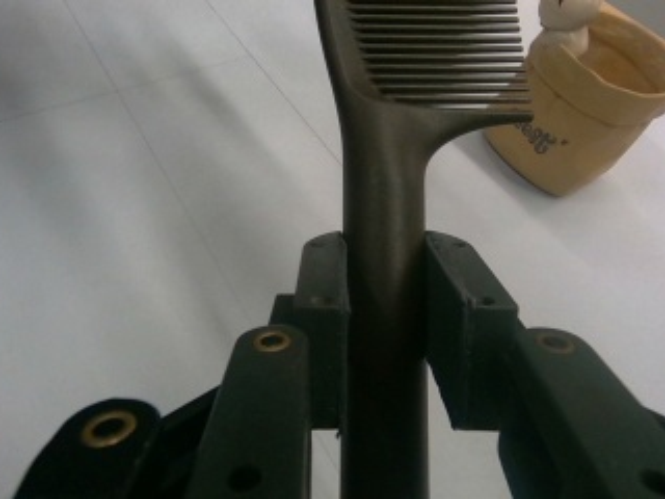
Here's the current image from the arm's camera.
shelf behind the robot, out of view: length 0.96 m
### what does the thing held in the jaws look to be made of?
Dark plastic, by the look of it

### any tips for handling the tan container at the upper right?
Grip it gently by the sides and keep clear of the little white figure on its rim.

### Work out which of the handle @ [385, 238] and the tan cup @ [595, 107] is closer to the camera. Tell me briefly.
Going with the handle.

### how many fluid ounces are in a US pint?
There are 16 US fluid ounces in a US pint.

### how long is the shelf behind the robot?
The shelf behind the robot is 0.96 m long.

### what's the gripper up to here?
It's holding a dark comb by its handle above a pale surface.

